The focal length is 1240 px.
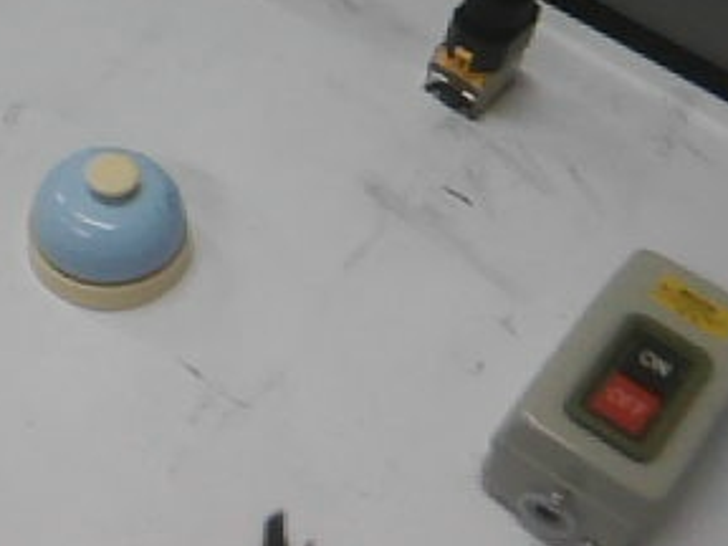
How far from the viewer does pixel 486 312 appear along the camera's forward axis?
1.615 ft

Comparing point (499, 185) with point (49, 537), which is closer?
point (49, 537)

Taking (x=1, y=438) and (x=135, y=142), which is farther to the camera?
(x=135, y=142)

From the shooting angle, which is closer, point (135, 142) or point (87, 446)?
point (87, 446)

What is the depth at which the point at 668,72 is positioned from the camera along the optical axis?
59.3cm

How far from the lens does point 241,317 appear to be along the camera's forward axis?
469 millimetres

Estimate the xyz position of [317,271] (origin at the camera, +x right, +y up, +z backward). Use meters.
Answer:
(-0.018, 0.001, -0.489)

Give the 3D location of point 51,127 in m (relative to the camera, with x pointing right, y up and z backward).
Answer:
(-0.129, 0.060, -0.509)

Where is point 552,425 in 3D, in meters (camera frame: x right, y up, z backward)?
(0.060, -0.049, -0.405)

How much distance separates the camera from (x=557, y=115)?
1.848 feet

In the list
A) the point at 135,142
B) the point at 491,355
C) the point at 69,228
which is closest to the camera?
the point at 69,228

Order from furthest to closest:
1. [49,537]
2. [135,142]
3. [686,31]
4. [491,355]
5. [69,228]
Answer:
[686,31] > [135,142] > [491,355] > [69,228] > [49,537]

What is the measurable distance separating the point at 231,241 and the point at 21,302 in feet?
0.284

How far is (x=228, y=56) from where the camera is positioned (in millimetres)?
551

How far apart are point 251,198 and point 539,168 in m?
0.126

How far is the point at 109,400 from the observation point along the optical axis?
17.17 inches

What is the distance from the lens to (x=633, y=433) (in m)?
0.406

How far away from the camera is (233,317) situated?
1.537 ft

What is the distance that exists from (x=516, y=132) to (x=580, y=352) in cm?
15.6

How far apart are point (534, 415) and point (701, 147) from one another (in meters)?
0.209

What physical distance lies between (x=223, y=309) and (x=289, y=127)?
101 millimetres

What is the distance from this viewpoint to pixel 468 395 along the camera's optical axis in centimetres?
46.7

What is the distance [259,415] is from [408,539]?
6.9 cm
